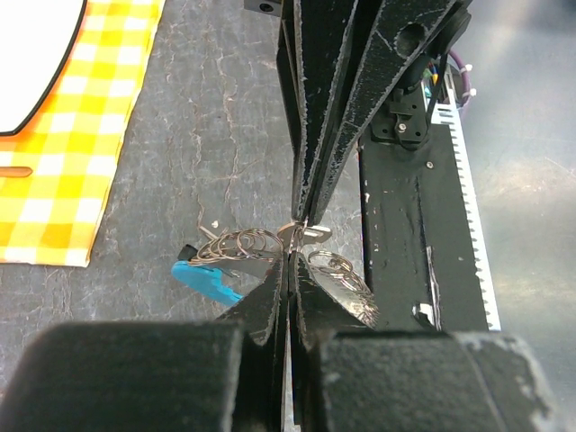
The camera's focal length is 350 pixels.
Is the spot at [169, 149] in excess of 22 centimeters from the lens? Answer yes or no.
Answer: yes
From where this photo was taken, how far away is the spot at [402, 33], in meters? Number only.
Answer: 0.100
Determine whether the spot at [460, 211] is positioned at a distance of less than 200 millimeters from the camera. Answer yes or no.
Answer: no
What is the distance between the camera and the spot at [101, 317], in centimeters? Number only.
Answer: 30.5
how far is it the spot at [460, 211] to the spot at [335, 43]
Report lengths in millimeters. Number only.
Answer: 331
